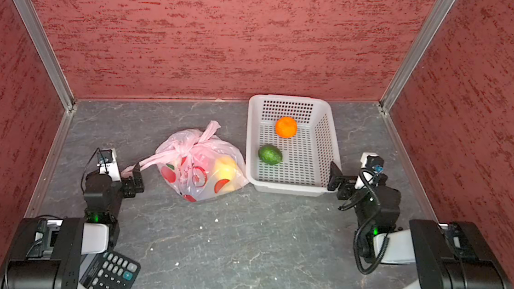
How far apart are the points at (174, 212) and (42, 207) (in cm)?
39.3
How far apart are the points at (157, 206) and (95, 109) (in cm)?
47.1
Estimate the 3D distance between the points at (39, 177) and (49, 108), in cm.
23.5
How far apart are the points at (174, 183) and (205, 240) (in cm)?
18.3
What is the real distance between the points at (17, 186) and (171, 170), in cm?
44.3
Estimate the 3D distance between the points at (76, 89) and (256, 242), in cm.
85.4
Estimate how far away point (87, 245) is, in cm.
59.7
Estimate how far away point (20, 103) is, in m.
0.974
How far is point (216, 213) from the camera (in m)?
0.955
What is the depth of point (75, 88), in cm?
124.2
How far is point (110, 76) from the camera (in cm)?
118.8
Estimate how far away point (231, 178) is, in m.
0.935
